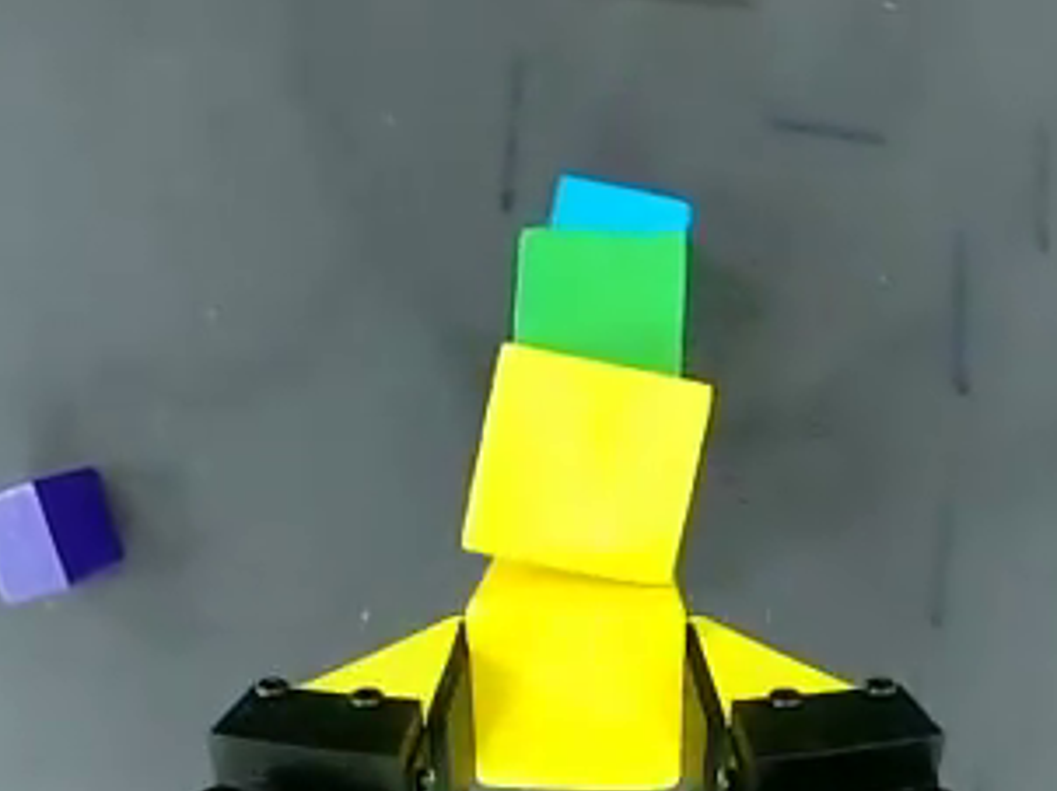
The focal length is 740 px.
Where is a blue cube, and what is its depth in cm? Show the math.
Position in the image: (593, 208)
Endpoints: (556, 200), (692, 213)
Size in pixels = sqrt((692 - 556)^2 + (213 - 200)^2) = 137 px
Real size ≈ 3.0 cm
Distance = focal length * real size / size in pixels = 740 * 3.0 / 137 = 16.2 cm
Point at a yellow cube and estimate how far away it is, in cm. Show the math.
Position in the image: (586, 474)
Endpoints: (482, 446), (691, 489)
Size in pixels = sqrt((691 - 482)^2 + (489 - 446)^2) = 213 px
Real size ≈ 3.0 cm
Distance = focal length * real size / size in pixels = 740 * 3.0 / 213 = 10.4 cm
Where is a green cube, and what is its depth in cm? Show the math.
Position in the image: (600, 295)
Endpoints: (515, 297), (683, 303)
Size in pixels = sqrt((683 - 515)^2 + (303 - 297)^2) = 168 px
Real size ≈ 3.0 cm
Distance = focal length * real size / size in pixels = 740 * 3.0 / 168 = 13.2 cm
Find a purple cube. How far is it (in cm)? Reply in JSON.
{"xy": [47, 533], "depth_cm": 14.8}
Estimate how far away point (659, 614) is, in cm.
9.4
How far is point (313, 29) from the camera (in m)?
0.184
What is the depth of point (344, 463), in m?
0.184
